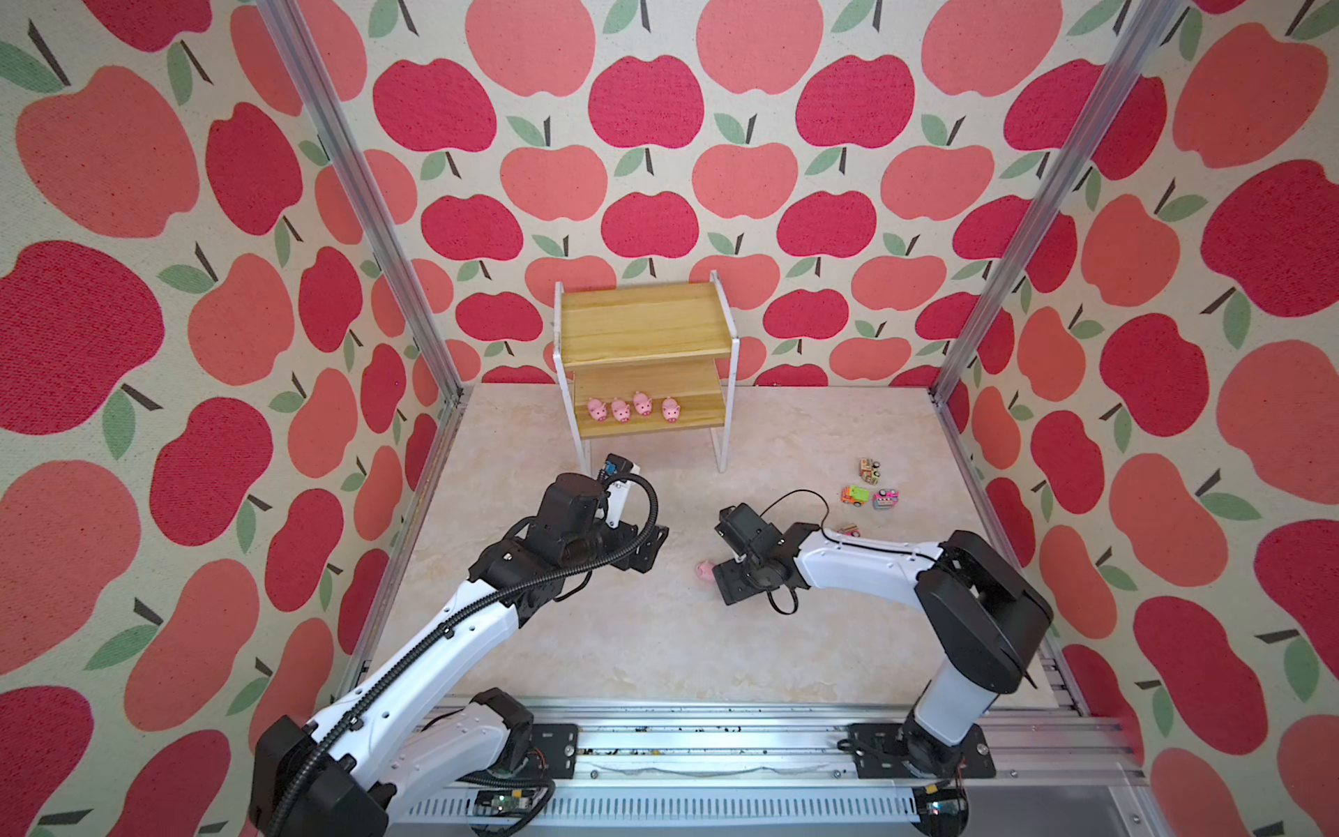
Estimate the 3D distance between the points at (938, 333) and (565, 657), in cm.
102.9
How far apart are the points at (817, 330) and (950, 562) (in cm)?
73.6
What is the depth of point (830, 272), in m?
1.046
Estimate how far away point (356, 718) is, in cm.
41.7
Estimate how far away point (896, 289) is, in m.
1.073
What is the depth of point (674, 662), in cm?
84.1
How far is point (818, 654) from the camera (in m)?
0.848
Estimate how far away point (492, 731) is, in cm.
61.7
